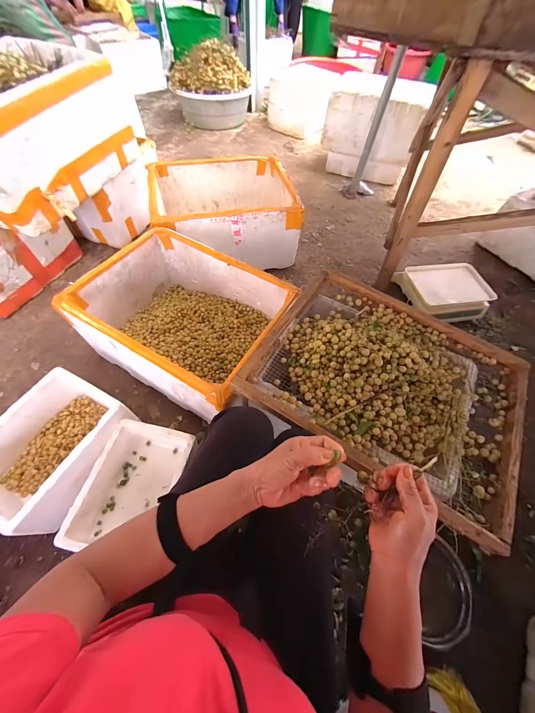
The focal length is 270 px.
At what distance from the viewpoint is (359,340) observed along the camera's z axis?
0.625 meters

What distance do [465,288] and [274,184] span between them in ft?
3.178

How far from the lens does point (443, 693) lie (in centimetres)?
53.3

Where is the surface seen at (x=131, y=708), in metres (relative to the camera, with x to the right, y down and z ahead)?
(-0.085, 0.220, 0.166)

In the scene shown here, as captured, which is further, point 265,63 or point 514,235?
point 265,63

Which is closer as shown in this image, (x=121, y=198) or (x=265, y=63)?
(x=121, y=198)

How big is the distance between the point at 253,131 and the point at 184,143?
0.532 meters

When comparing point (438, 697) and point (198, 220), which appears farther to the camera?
point (198, 220)

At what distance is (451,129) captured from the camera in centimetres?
72.0

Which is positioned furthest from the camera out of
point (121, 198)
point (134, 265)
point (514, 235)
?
point (514, 235)

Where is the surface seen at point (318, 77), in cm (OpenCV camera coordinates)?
(33.3, -180.9, 172.1)

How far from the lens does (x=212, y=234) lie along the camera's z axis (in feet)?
3.318

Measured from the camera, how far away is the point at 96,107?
1144 mm

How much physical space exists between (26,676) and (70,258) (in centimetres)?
131.4

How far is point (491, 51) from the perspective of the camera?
58.0 cm

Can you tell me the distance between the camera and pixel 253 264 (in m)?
1.179

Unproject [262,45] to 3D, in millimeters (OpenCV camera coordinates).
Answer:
(-36, -2159, 1844)

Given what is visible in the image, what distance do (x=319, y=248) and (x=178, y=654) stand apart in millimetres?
1435

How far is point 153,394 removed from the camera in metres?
0.903

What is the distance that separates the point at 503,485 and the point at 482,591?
49.3cm

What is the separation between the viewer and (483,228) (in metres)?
0.892

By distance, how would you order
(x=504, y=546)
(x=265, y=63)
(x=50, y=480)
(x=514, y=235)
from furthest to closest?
(x=265, y=63), (x=514, y=235), (x=50, y=480), (x=504, y=546)

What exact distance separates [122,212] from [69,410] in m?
0.857
